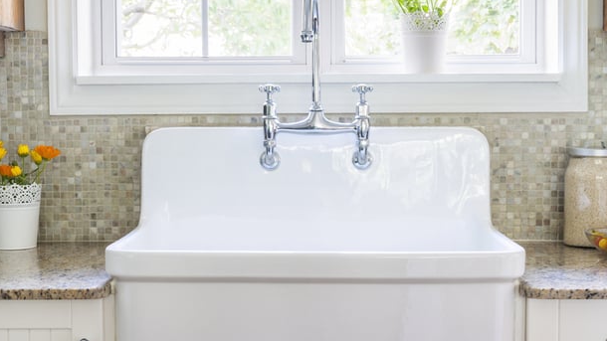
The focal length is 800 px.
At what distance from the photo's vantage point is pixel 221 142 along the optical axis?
2.05 metres

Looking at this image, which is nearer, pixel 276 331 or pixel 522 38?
pixel 276 331

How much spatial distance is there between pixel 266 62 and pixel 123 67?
0.40 metres

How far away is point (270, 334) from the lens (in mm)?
1587

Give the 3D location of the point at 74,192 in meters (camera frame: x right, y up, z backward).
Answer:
(-0.61, -0.06, -2.15)

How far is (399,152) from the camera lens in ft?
6.69

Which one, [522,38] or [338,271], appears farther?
[522,38]

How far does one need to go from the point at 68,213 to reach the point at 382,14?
101cm

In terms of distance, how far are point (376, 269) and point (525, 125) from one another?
0.78m

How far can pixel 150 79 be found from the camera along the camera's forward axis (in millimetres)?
2107

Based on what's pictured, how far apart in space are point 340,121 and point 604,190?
685 mm

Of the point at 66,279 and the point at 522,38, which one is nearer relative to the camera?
the point at 66,279

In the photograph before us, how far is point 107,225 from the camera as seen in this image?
2.15 metres

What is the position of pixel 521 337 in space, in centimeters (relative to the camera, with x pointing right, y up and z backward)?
(44, -34, -161)

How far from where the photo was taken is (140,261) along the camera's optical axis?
157 cm

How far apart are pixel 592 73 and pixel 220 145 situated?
99 centimetres

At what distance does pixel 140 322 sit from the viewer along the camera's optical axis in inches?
63.2

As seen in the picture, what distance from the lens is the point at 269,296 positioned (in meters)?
1.58

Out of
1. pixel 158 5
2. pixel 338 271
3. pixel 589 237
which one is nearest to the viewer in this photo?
pixel 338 271

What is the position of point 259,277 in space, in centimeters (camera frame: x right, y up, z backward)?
(-9, -21, -156)

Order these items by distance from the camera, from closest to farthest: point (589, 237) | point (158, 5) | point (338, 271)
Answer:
1. point (338, 271)
2. point (589, 237)
3. point (158, 5)

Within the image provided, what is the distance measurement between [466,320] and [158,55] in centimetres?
118

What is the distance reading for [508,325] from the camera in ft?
5.22
